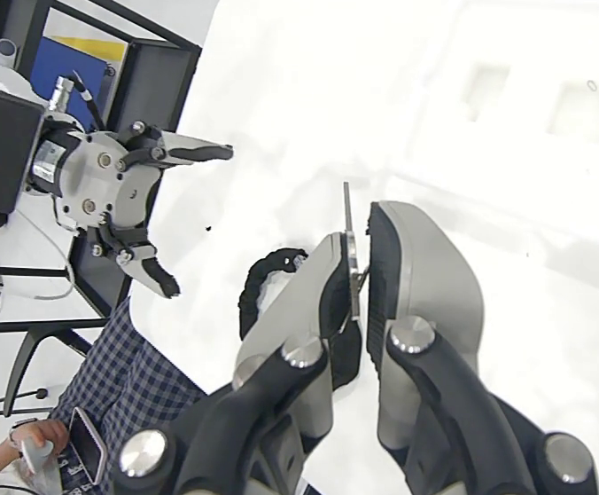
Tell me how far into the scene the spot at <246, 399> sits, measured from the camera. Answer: That's 8.0 cm.
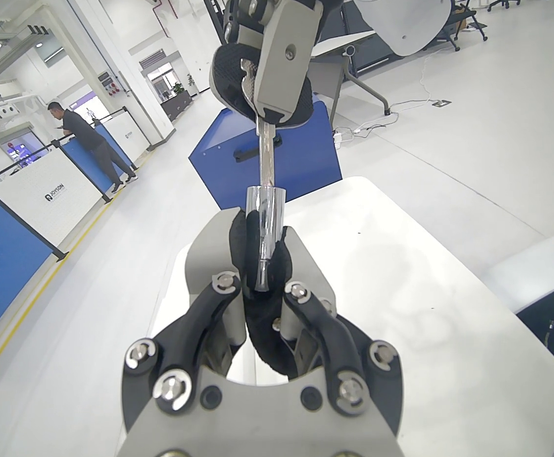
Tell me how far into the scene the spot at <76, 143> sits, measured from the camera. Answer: That's 348.2 cm.
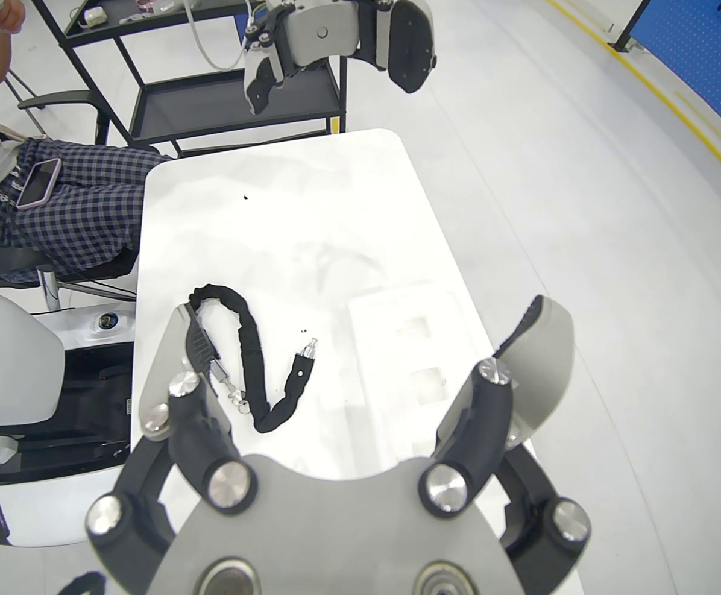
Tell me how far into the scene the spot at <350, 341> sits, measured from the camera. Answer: That's 49.6 cm.
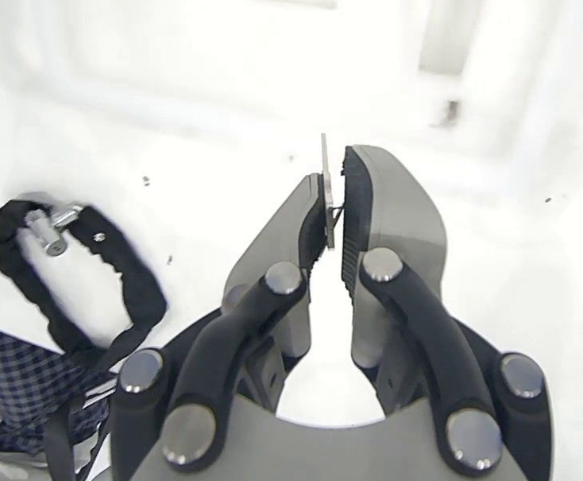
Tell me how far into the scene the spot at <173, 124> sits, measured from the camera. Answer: That's 29.3 cm.
